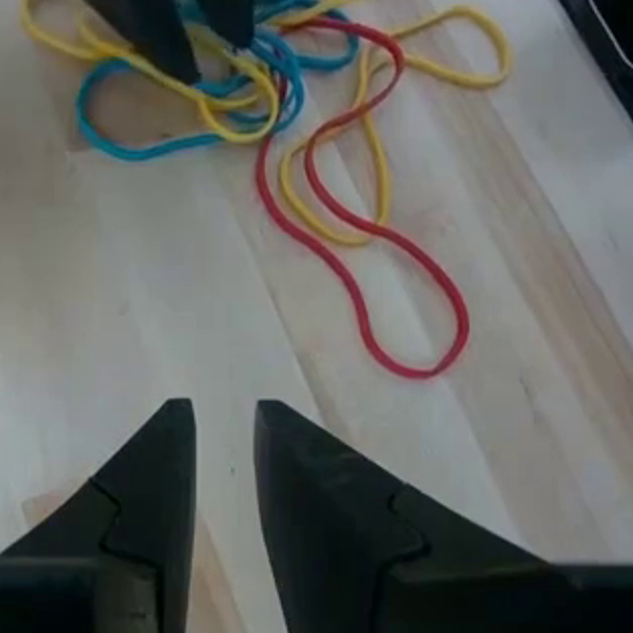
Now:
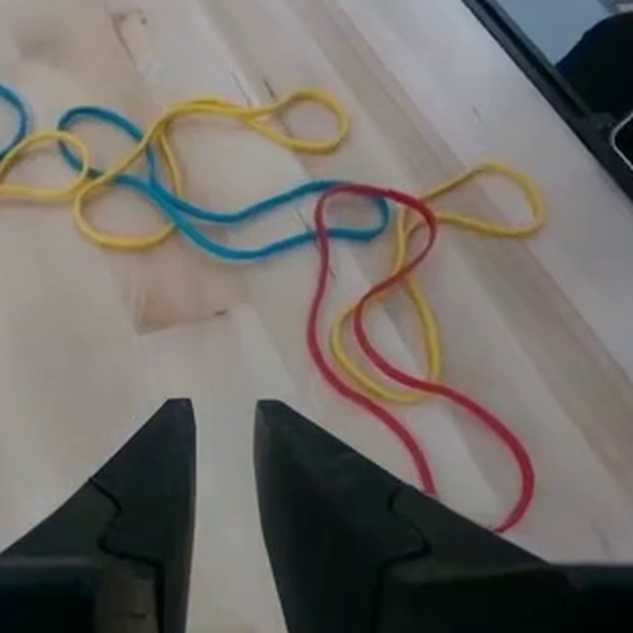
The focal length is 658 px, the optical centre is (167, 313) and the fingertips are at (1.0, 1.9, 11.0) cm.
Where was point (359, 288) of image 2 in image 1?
[313, 122]
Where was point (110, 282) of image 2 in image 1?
[44, 89]
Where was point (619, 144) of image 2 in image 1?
out of view
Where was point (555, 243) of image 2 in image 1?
[515, 99]
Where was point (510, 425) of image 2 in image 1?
[450, 272]
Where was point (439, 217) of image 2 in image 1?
[406, 58]
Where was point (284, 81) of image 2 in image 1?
out of view
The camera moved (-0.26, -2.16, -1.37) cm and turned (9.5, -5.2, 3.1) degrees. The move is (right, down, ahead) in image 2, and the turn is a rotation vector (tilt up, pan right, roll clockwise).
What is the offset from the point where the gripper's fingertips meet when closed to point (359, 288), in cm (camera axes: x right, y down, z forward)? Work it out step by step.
Same point in image 1: (313, 122)
Lens distortion: small
With the camera's turn undone = (313, 122) rotated by (-9.5, 5.2, -3.1) degrees = (363, 224)
Parallax in y = 224 - 288 = -64 px
Pixels from centre = 224 - 313 = -89 px
Depth = (focal length × move down - pixels from centre × move ahead) / parallax = (658 × (-2.16) - (-89) × (-1.37)) / (-64) = (-1421.28 - 121.93) / (-64) = -1543.21 / (-64) = 24.1 cm
Right of the camera = (x - centre x) × depth / focal length = (359 - 167) × 24.1 / 658 = 7.0 cm
Down from the camera = (y - centre y) × depth / focal length = (288 - 313) × 24.1 / 658 = -0.9 cm
From the fingertips = (right, down, depth) - fingertips = (7.0, -0.9, 24.1) - (1.0, 1.9, 11.0) = (6.0, -2.8, 13.1) cm
Between the fingers? no
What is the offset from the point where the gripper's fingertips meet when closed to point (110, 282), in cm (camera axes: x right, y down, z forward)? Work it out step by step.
Same point in image 1: (44, 89)
Lens distortion: small
With the camera's turn undone = (44, 89) rotated by (-9.5, 5.2, -3.1) degrees = (100, 212)
Parallax in y = 212 - 282 = -70 px
Pixels from centre = 212 - 313 = -101 px
Depth = (focal length × move down - pixels from centre × move ahead) / parallax = (658 × (-2.16) - (-101) × (-1.37)) / (-70) = (-1421.28 - 138.37) / (-70) = -1559.65 / (-70) = 22.3 cm
Right of the camera = (x - centre x) × depth / focal length = (110 - 167) × 22.3 / 658 = -1.9 cm
Down from the camera = (y - centre y) × depth / focal length = (282 - 313) × 22.3 / 658 = -1.1 cm
From the fingertips = (right, down, depth) - fingertips = (-1.9, -1.1, 22.3) - (1.0, 1.9, 11.0) = (-2.9, -3.0, 11.3) cm
Between the fingers? no
